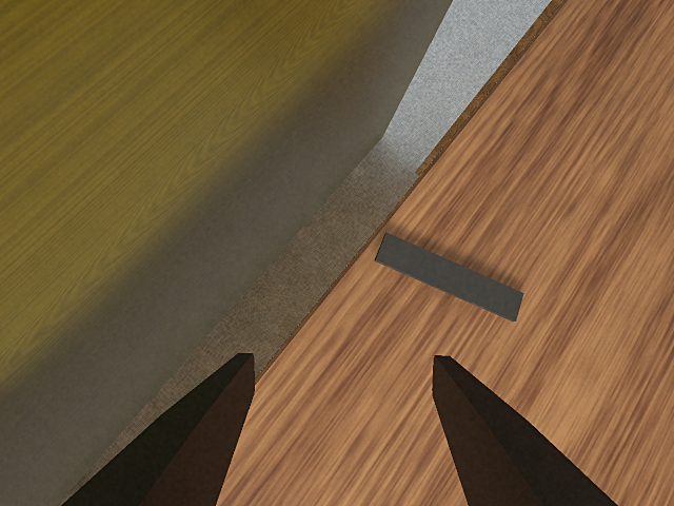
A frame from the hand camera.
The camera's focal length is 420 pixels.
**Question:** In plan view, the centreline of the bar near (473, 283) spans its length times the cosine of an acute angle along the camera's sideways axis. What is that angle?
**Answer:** about 22 deg

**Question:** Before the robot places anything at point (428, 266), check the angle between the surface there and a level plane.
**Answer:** about 0 deg

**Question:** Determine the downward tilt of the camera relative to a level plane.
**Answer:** about 74 deg

